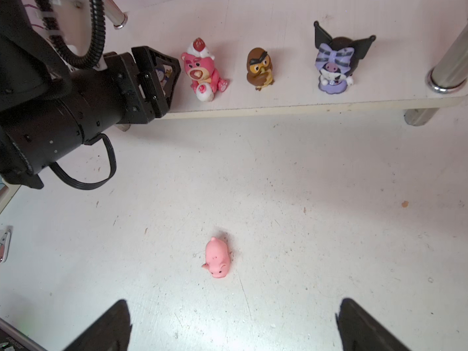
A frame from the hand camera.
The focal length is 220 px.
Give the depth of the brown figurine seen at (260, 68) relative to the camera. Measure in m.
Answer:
0.250 m
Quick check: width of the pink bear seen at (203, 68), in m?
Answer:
0.034 m
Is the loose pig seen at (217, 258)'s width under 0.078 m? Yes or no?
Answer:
yes
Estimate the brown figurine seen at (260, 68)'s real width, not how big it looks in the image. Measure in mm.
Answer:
30 mm
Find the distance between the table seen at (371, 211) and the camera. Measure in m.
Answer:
0.269 m
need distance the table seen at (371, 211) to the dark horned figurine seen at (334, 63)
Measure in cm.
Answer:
16.7 cm
